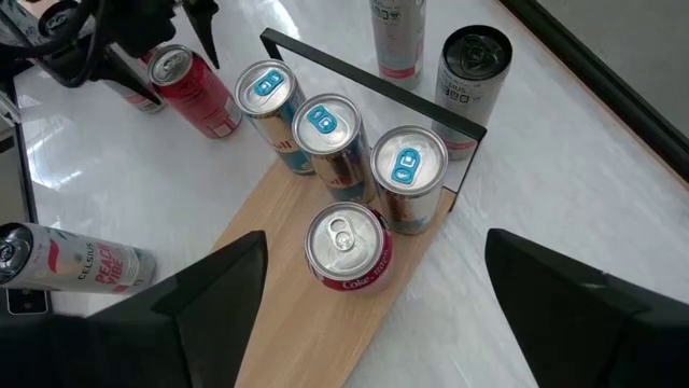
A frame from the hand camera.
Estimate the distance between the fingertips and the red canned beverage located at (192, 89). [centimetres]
about 36 cm
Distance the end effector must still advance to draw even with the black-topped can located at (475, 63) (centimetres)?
about 21 cm
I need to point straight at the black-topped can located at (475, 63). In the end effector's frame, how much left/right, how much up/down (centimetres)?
right 10 cm and up 6 cm
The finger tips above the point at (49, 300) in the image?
yes
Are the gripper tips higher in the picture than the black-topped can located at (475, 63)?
no
